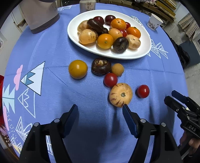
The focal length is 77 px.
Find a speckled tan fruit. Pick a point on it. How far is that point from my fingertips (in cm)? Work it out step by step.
Where the fingertips would meet: at (100, 105), depth: about 13.1 cm
Speckled tan fruit: at (120, 95), depth: about 13.0 cm
Forward = object depth - fingertip depth = 13.0 - 13.1 = -0.1 cm
Right of the fingertips: about 3.6 cm
Down from the fingertips: about -1.8 cm
Distance = sqrt(forward^2 + right^2 + down^2) = sqrt((-0.1)^2 + 3.6^2 + (-1.8)^2) = 4.0 cm
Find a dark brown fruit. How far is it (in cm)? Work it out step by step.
Pixel: (101, 66)
Edges: (91, 66), (111, 67)
Apparent span = sqrt((111 - 91)^2 + (67 - 66)^2) = 20 px
Physical span: about 3.9 cm
Distance = focal length * physical span / apparent span = 77 * 3.9 / 20 = 15.0 cm
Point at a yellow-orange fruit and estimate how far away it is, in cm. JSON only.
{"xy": [77, 69], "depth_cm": 13.0}
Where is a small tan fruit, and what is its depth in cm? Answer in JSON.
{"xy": [117, 69], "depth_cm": 14.7}
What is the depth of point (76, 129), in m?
0.135
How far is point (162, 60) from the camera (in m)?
0.203
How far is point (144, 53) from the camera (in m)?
0.155
